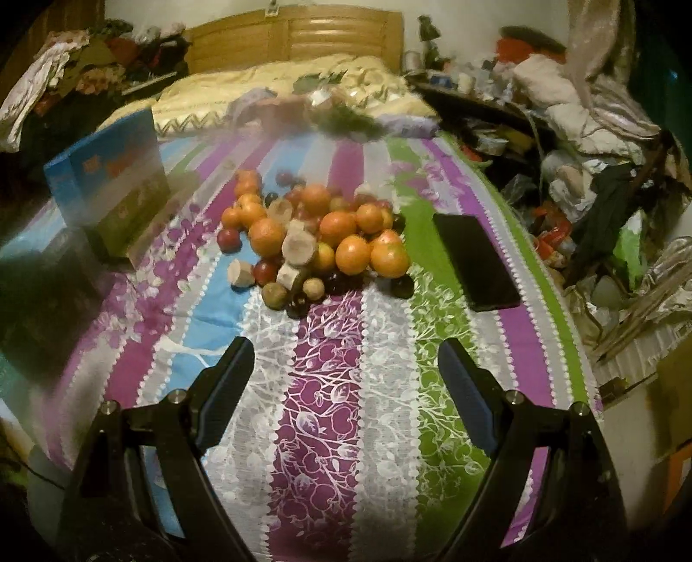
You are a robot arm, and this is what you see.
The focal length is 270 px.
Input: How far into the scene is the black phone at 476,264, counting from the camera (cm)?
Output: About 29.7 cm.
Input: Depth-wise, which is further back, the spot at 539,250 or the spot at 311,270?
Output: The spot at 539,250.
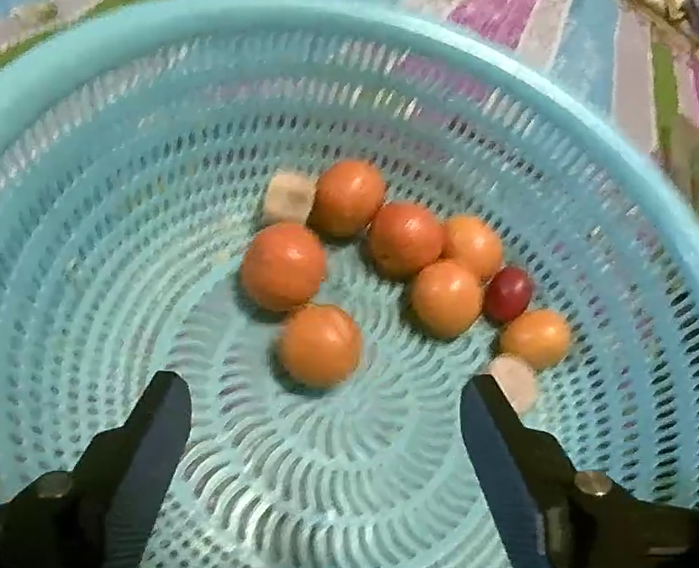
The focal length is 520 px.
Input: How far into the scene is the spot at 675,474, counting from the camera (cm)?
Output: About 19.2 cm.
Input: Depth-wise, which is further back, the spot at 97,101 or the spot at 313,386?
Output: The spot at 313,386.
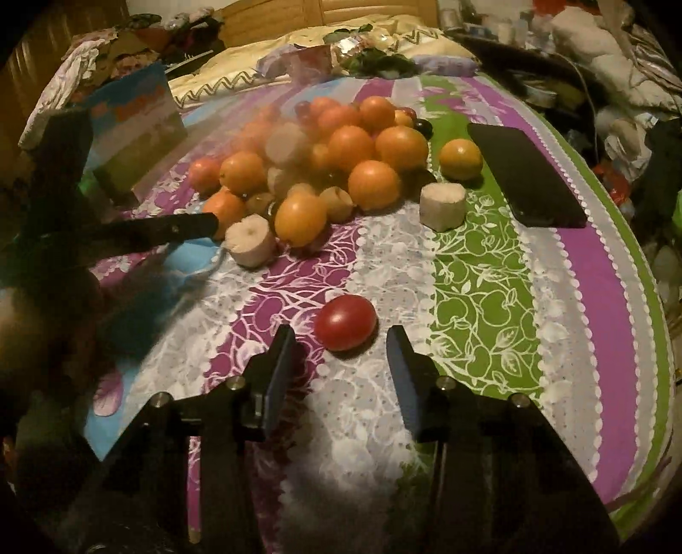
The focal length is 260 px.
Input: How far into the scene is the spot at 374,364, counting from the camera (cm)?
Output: About 12.0 cm.
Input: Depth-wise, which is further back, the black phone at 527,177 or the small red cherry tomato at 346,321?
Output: The black phone.
